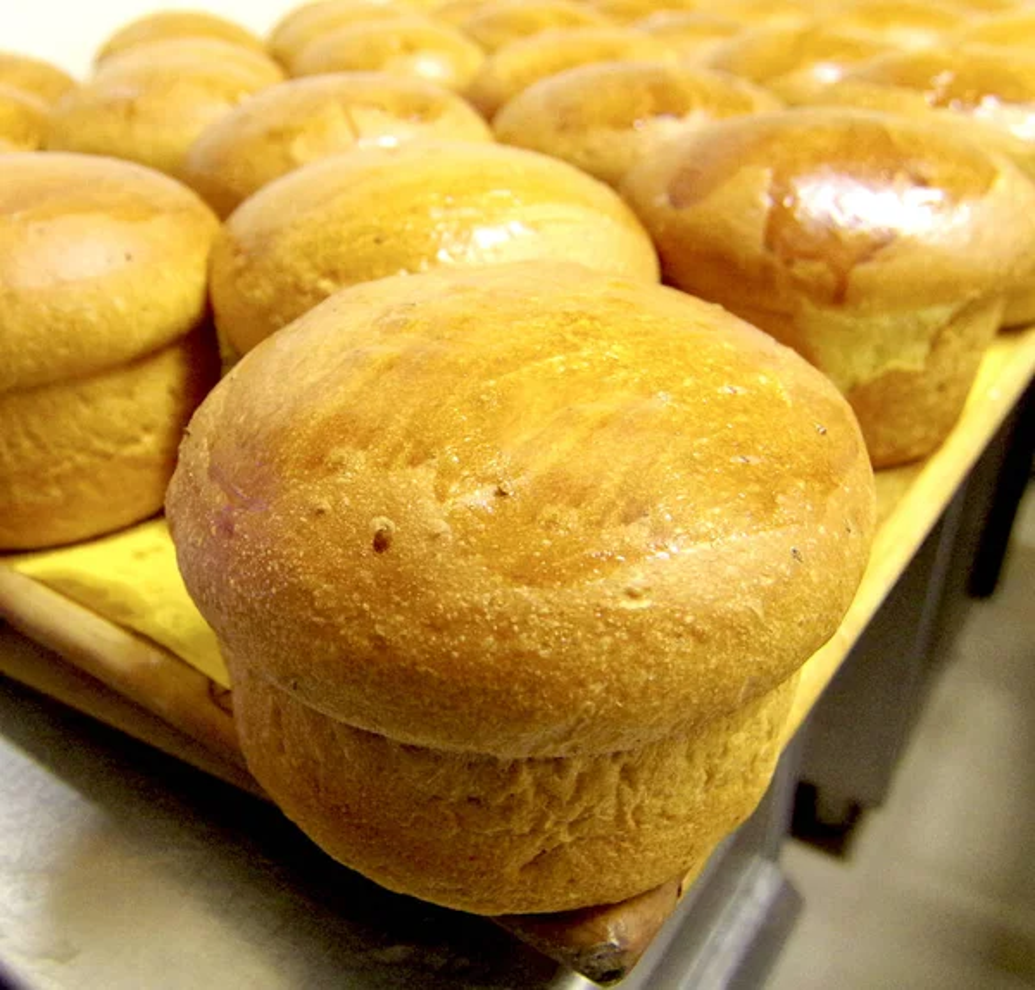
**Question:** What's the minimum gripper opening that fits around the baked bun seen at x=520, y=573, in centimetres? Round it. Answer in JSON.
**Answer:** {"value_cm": 12}

